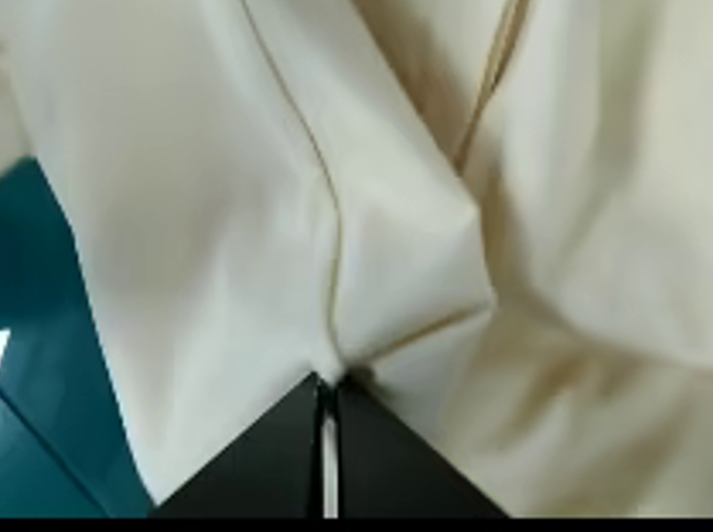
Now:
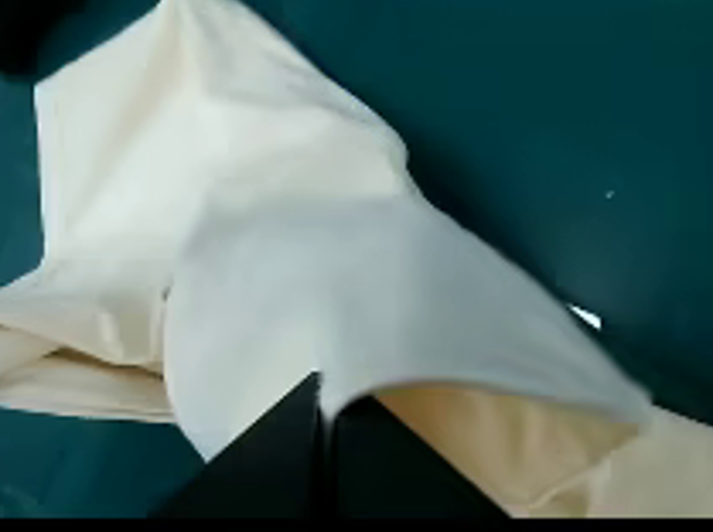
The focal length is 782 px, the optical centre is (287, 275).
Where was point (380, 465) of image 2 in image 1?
on the gripper
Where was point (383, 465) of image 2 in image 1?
on the gripper
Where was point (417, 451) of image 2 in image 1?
on the gripper
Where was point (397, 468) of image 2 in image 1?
on the gripper
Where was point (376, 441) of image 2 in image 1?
on the gripper
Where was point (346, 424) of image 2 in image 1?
on the gripper
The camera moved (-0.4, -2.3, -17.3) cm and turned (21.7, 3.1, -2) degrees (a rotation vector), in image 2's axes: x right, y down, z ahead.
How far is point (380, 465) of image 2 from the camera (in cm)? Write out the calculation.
In image 1: it moves with the camera, so can't triangulate
Estimated depth ≈ 11.9 cm
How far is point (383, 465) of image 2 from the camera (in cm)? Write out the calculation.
In image 1: it moves with the camera, so can't triangulate
Estimated depth ≈ 11.9 cm
